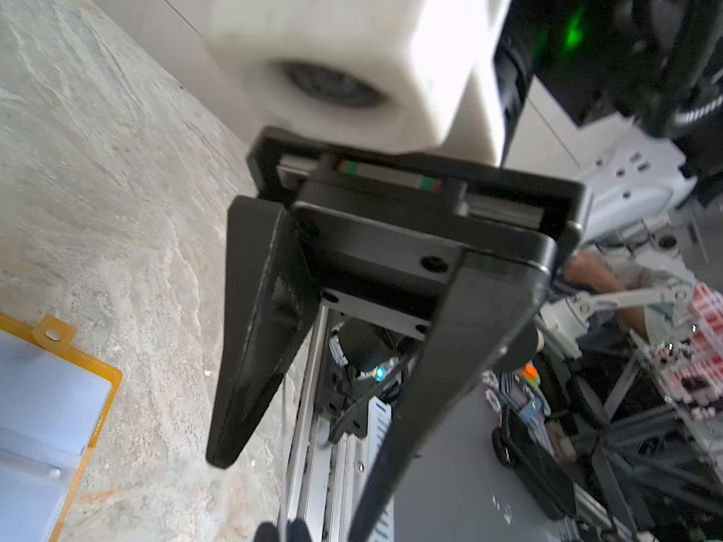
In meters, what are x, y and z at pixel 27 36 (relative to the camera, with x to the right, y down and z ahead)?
(-0.357, -0.236, 0.385)

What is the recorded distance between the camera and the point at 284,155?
137 mm

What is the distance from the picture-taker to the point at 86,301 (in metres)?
0.276

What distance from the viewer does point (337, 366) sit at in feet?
1.479

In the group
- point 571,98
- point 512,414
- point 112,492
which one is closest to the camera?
point 571,98

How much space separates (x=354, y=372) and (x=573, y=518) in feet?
1.654

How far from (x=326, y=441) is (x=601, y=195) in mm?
312

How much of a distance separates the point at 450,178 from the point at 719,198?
1.160 feet

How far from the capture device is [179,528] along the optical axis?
23.9 cm

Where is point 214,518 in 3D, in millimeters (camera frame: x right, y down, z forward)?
(-108, 171, 262)

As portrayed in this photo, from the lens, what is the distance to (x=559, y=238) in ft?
0.384

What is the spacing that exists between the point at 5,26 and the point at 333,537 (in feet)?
1.884

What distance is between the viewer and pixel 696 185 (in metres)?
0.380

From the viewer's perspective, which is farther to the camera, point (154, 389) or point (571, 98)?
point (154, 389)

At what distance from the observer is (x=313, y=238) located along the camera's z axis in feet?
0.441

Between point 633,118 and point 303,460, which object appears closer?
point 633,118

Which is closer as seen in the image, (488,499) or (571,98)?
(571,98)

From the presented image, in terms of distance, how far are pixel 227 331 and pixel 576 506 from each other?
2.808 ft

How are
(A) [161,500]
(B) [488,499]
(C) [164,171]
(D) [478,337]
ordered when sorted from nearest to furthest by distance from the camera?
1. (D) [478,337]
2. (A) [161,500]
3. (C) [164,171]
4. (B) [488,499]

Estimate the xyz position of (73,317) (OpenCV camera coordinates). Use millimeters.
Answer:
(-219, 32, 262)

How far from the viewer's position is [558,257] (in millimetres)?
118

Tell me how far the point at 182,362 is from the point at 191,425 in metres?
0.053

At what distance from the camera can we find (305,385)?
40.9 centimetres
